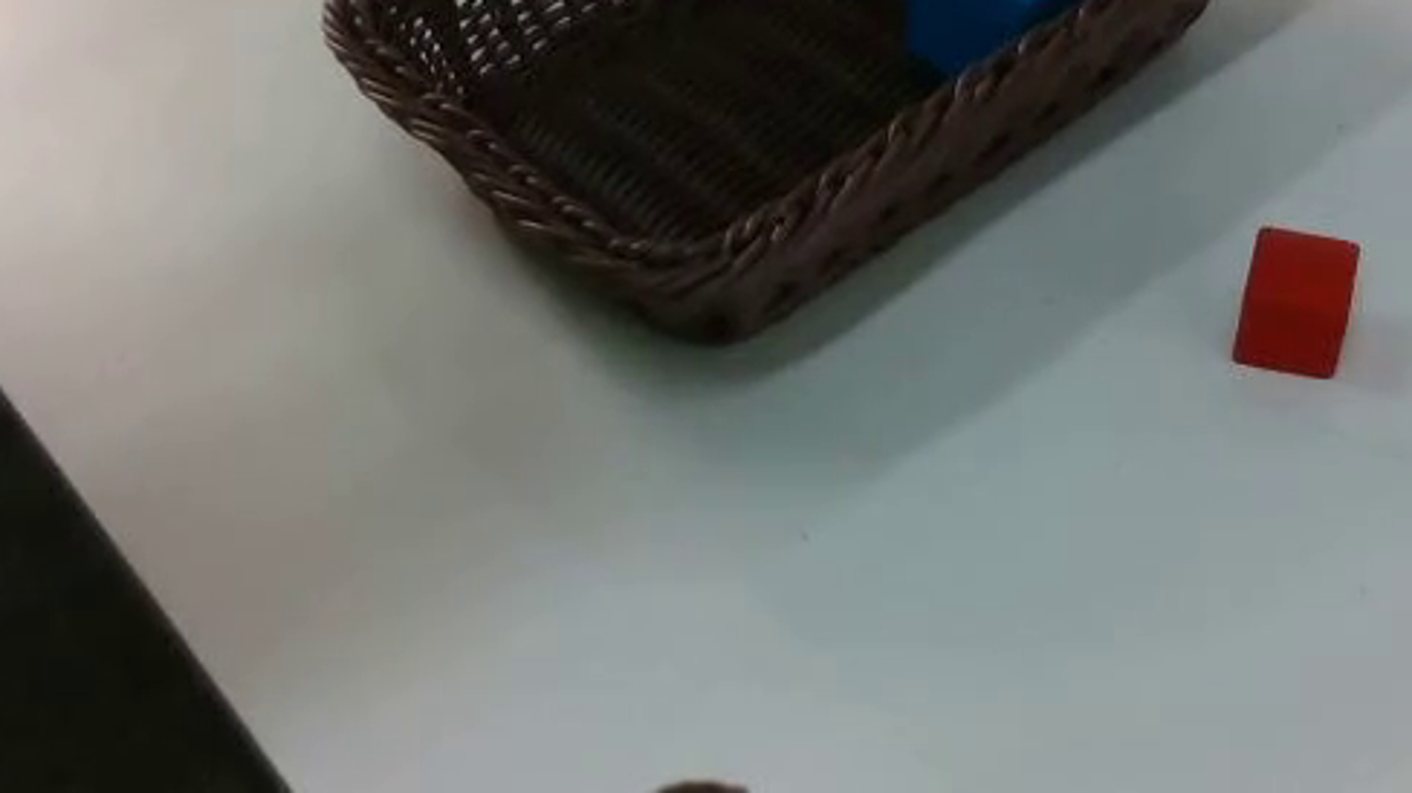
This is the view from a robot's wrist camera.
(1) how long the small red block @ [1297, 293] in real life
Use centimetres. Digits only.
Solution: 3.9
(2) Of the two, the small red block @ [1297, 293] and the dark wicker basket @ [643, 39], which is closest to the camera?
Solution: small red block
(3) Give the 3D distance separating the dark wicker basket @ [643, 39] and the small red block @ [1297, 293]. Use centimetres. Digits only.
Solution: 24.8
